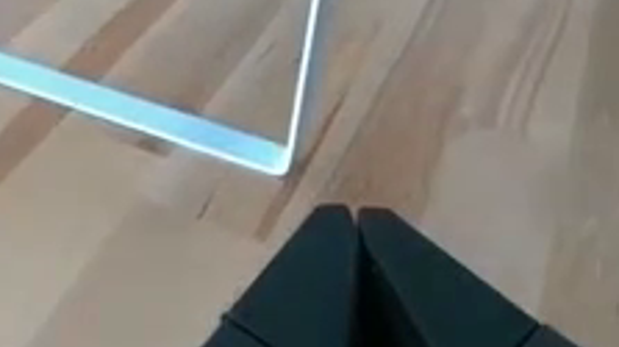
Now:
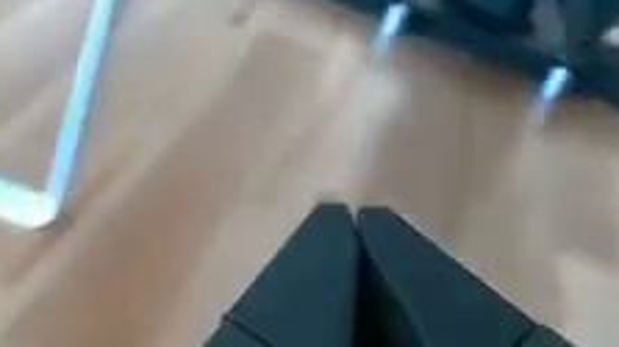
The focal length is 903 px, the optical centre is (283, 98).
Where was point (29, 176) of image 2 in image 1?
[259, 124]
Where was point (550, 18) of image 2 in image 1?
out of view
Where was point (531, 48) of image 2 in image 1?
out of view
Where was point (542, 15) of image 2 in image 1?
out of view
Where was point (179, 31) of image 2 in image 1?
out of view
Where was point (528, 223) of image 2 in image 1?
out of view
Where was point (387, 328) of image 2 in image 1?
on the gripper
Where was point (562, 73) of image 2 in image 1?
out of view
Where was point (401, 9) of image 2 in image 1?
out of view
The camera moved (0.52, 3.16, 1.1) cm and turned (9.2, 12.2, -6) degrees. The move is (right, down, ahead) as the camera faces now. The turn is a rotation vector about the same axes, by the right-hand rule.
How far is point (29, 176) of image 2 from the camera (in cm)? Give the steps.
Same point in image 1: (259, 124)
Lens distortion: small
With the camera's turn undone = (259, 124) rotated by (-9.2, -12.2, 6) degrees = (50, 261)
Disparity in y = 261 - 176 = 85 px
Pixels from centre = 261 - 98 = 163 px
Depth = (focal length * move down - pixels from centre * move ahead) / disparity = (903 * 3.16 - 163 * 1.1) / 85 = (2853.48 - 179.3) / 85 = 2674.18 / 85 = 31.5 cm
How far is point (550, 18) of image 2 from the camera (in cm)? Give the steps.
Same point in image 1: out of view, so can't triangulate
Estimated depth ~ 57.8 cm
